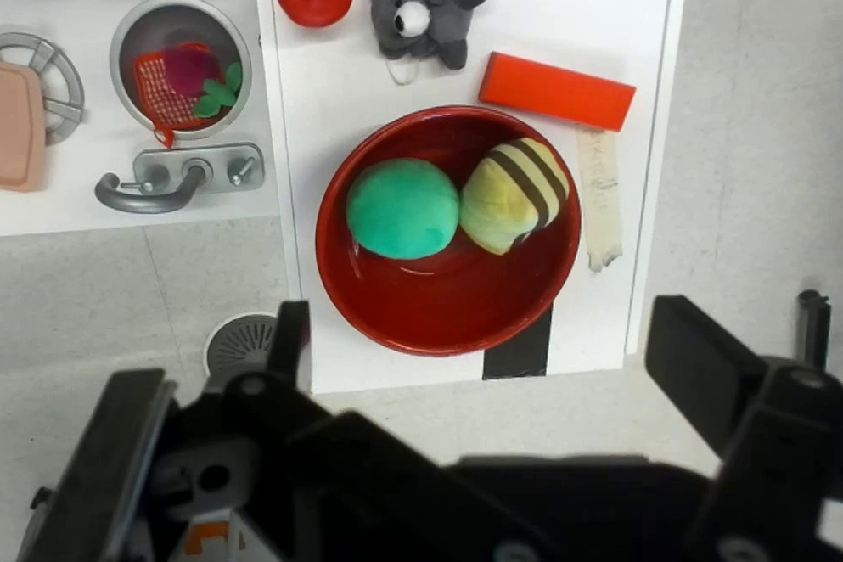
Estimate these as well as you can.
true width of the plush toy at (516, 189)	2.7 inches
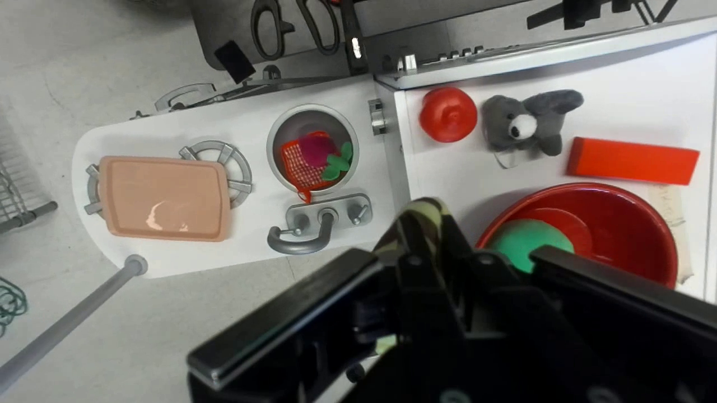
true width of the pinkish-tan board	5.9 inches
